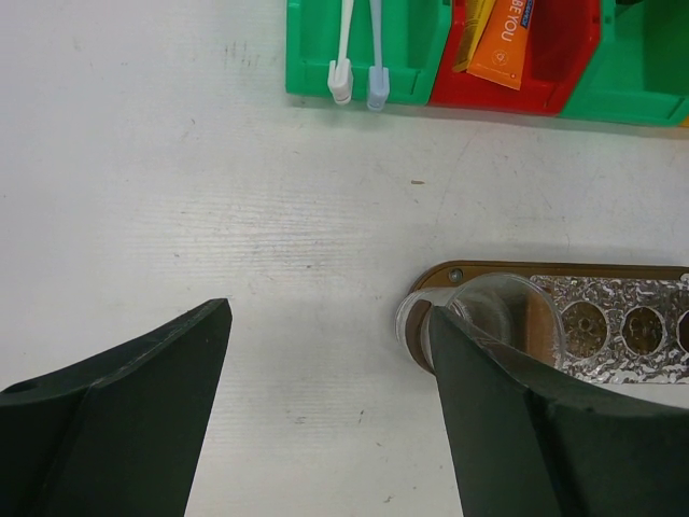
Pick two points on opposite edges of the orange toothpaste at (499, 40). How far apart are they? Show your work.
Real span ~ 3.8 cm
Edge pixels: (481, 38), (526, 45)
Apparent span = sqrt((526 - 481)**2 + (45 - 38)**2) = 46 px
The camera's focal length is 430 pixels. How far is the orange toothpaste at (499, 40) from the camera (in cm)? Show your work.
Distance from the camera = focal length * real span / apparent span = 430 * 3.8 / 46 = 35.5 cm
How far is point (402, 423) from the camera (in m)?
0.371
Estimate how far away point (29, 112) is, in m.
0.341
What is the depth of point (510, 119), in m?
0.398
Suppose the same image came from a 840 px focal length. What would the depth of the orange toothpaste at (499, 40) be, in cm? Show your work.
Distance from the camera = focal length * real span / apparent span = 840 * 3.8 / 46 = 69.4 cm
